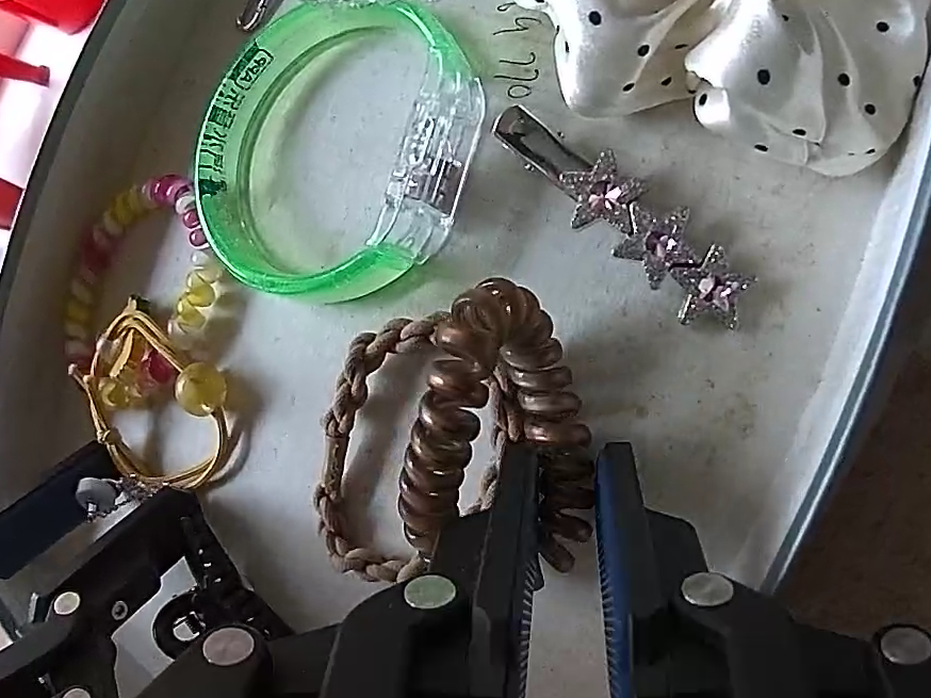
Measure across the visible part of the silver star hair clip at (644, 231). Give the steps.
Physical size: about 6.2 cm
Edges: (508, 110), (735, 311)
Size in pixels = sqrt((735 - 508)^2 + (311 - 110)^2) = 303 px
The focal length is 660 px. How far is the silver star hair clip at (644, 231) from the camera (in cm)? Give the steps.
Depth = focal length * physical size / size in pixels = 660 * 6.2 / 303 = 13.5 cm
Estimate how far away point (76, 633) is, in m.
0.091
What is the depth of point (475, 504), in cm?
13.1
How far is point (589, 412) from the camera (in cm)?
13.3
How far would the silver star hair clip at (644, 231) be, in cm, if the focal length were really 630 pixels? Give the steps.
Depth = focal length * physical size / size in pixels = 630 * 6.2 / 303 = 12.9 cm
